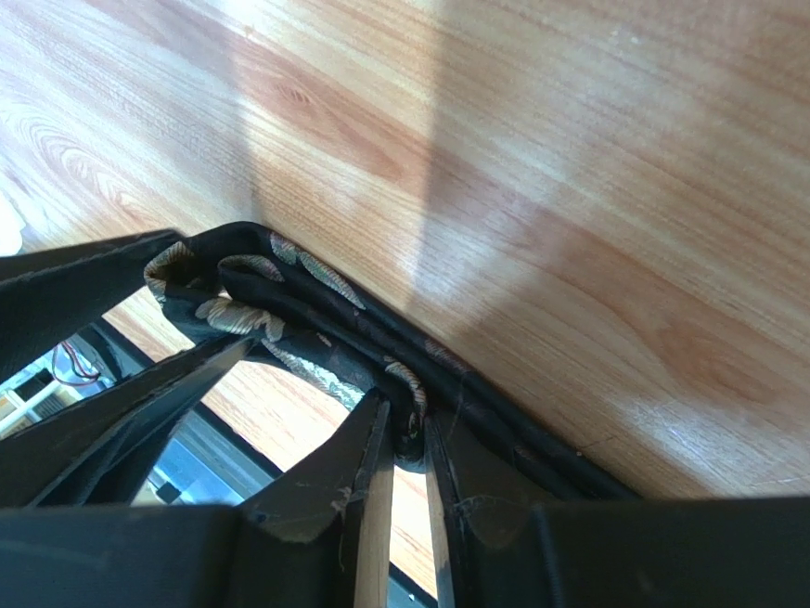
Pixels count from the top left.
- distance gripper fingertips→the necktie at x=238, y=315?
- The distance from the fingertips to the necktie at x=238, y=315 is 2 inches.
